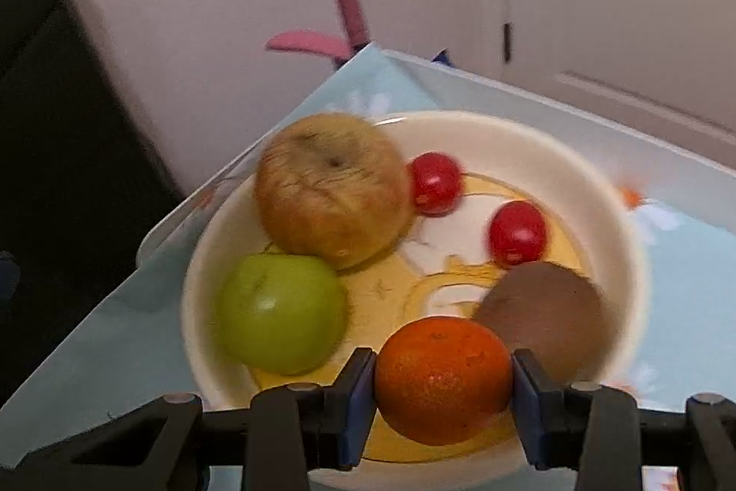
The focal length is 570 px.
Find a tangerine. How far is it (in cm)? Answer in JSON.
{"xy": [441, 377], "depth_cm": 11.8}
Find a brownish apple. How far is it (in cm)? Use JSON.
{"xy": [331, 197], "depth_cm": 22.7}
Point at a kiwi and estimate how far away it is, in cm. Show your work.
Position in the image: (552, 314)
Edges: (497, 280), (606, 353)
Apparent size = √((606 - 497)² + (353 - 280)²) = 131 px
Physical size ≈ 5.1 cm
Depth = focal length × physical size / apparent size = 570 × 5.1 / 131 = 22.2 cm
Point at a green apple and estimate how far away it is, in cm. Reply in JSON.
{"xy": [279, 311], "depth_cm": 20.6}
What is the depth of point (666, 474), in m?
0.197
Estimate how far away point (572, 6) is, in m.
1.188
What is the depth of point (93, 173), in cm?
49.0
